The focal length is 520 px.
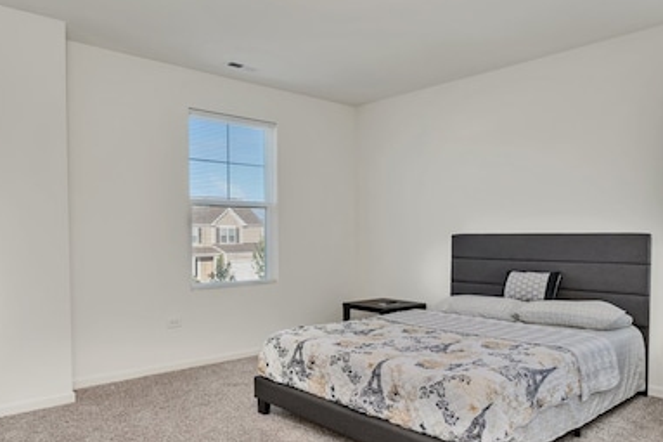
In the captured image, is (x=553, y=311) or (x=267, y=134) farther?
(x=267, y=134)

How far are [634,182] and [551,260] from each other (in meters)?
0.86

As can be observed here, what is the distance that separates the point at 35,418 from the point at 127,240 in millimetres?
1536

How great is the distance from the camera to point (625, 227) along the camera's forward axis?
158 inches

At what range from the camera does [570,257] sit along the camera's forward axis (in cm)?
426

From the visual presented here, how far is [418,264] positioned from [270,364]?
2.58 m

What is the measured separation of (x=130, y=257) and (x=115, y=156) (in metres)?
0.84

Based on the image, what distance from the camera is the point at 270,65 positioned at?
472cm

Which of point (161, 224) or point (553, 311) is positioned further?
point (161, 224)

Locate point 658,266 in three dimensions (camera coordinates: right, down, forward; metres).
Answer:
(2.40, 0.34, 3.83)

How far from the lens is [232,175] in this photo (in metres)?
5.17

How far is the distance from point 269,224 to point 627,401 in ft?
11.5

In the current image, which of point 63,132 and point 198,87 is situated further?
point 198,87

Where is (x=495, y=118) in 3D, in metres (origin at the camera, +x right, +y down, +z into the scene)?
(1.52, -0.93, 4.90)

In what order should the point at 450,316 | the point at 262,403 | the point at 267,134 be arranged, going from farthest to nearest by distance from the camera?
1. the point at 267,134
2. the point at 450,316
3. the point at 262,403

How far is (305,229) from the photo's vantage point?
570cm

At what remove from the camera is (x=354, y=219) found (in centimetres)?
624

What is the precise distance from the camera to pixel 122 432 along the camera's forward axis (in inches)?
124

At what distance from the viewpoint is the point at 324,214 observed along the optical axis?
5897mm

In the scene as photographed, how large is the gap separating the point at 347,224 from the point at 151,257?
2.39m

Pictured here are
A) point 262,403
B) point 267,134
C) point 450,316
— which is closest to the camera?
point 262,403

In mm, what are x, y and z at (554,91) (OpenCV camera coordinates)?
(1878, -1083, 4475)

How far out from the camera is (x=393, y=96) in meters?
5.83
